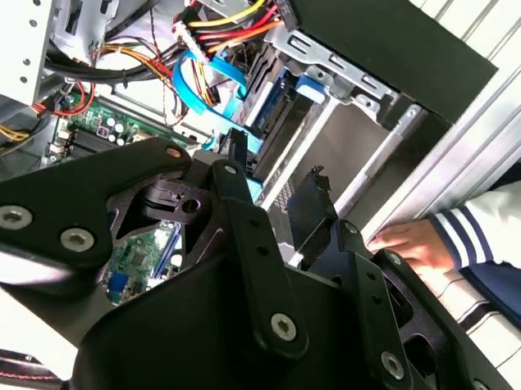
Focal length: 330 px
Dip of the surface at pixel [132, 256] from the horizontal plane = 6 degrees
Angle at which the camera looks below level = 56 degrees
